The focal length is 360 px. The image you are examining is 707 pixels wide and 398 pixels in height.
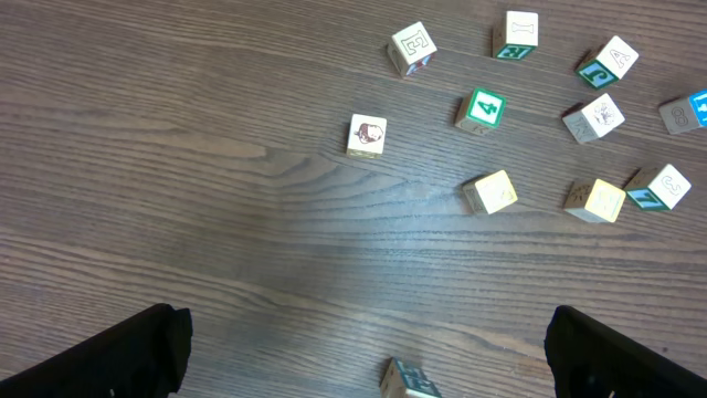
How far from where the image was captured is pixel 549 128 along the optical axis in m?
0.351

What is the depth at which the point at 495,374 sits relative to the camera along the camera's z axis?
0.329 m

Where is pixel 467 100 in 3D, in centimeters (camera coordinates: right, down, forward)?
(10.2, -9.0, 32.5)

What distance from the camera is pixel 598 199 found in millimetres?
314

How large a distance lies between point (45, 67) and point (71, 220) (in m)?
0.141

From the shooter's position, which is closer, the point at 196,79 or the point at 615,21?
the point at 196,79

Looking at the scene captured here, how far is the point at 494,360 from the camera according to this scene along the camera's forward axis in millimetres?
330

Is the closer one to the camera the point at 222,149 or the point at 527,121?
the point at 222,149

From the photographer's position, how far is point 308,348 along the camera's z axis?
31.9 centimetres

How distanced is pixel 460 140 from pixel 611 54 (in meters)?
0.156

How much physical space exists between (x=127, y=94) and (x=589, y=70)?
1.423 feet

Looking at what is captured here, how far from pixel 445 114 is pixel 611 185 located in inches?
7.07

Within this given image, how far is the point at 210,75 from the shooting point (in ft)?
1.087

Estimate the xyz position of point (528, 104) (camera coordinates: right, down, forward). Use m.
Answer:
(0.171, -0.094, 0.351)

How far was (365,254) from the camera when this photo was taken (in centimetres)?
32.9

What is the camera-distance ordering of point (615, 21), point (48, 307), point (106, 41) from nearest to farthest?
point (48, 307), point (106, 41), point (615, 21)

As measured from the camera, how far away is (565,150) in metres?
0.350
